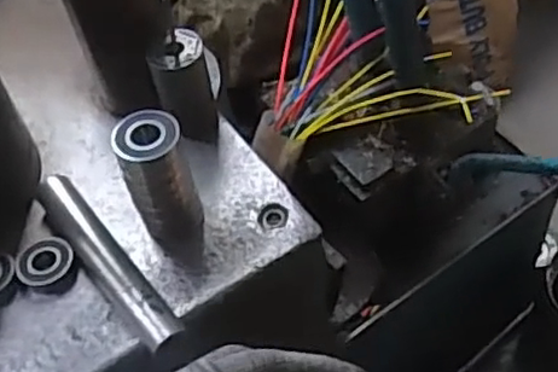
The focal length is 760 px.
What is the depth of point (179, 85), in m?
0.512
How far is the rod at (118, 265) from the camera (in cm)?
48.2
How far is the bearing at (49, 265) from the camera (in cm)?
47.9
